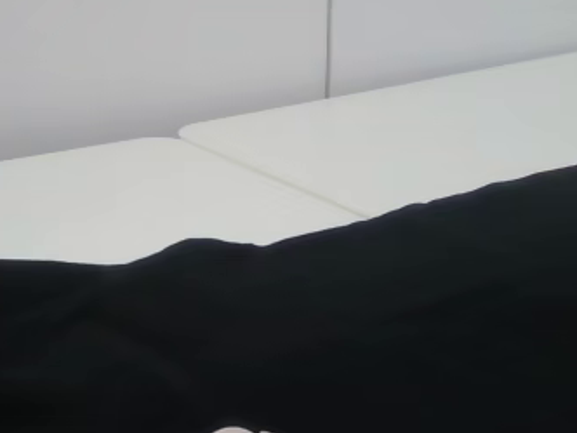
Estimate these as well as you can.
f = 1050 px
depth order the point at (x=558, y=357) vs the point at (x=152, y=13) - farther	the point at (x=152, y=13)
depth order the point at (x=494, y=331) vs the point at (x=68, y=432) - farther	the point at (x=494, y=331)
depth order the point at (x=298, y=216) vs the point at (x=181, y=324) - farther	the point at (x=298, y=216)
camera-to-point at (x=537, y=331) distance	510 millimetres
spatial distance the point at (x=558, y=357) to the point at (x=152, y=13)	519 millimetres
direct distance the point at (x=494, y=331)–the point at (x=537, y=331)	20 millimetres
